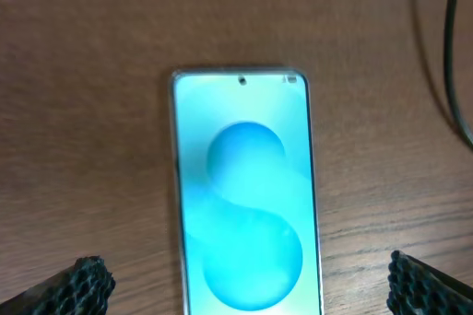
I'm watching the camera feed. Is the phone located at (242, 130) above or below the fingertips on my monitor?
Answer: above
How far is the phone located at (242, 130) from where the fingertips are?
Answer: approx. 7.6 cm
